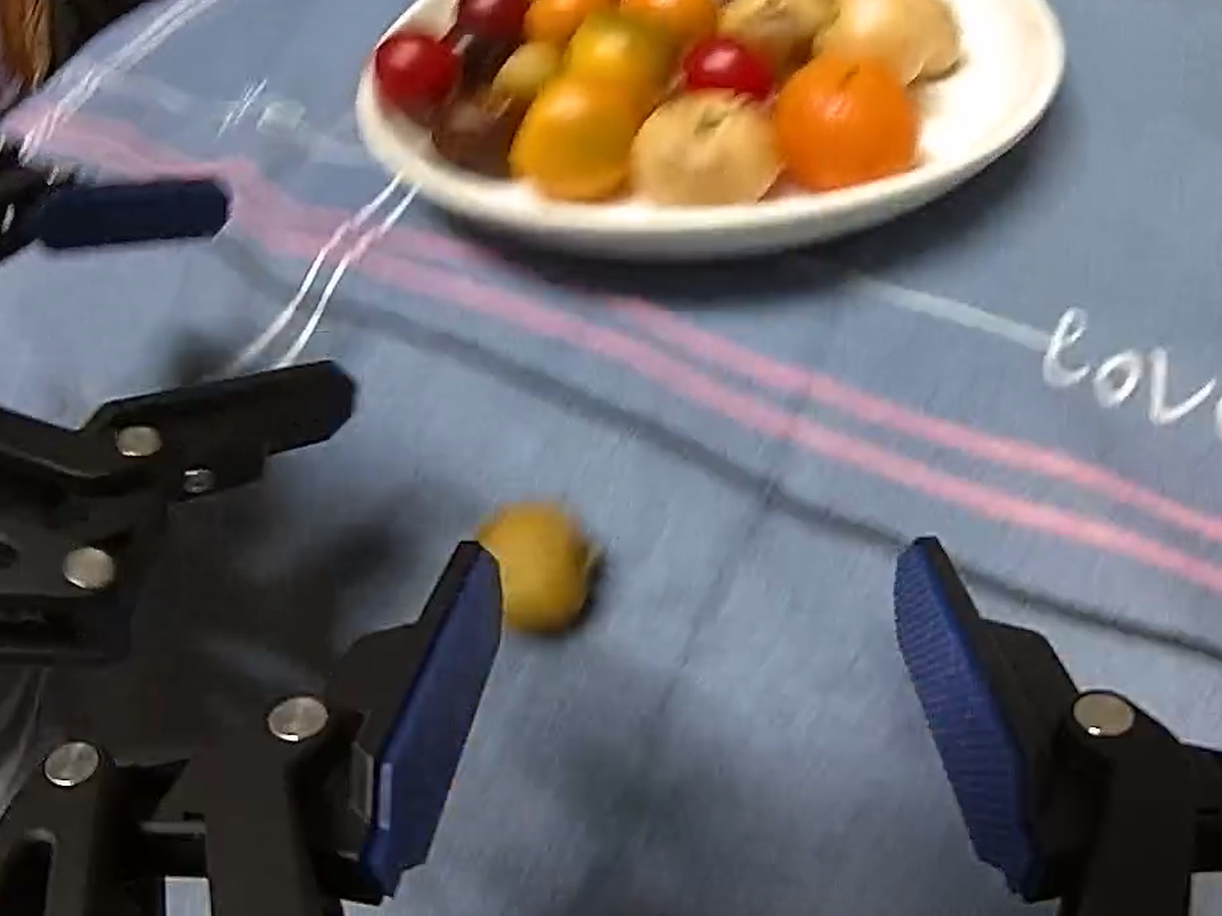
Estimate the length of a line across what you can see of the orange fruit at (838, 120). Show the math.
Actual size ≈ 4.1 cm
Edges: (777, 133), (914, 106)
Apparent size = sqrt((914 - 777)^2 + (133 - 106)^2) = 140 px
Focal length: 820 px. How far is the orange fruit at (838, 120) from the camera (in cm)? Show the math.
Depth = focal length * actual size / apparent size = 820 * 4.1 / 140 = 24.0 cm
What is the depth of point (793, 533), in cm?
17.6
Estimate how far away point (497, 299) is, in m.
0.233
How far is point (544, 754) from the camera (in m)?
0.148
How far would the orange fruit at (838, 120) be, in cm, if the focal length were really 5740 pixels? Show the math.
Depth = focal length * actual size / apparent size = 5740 * 4.1 / 140 = 168.1 cm
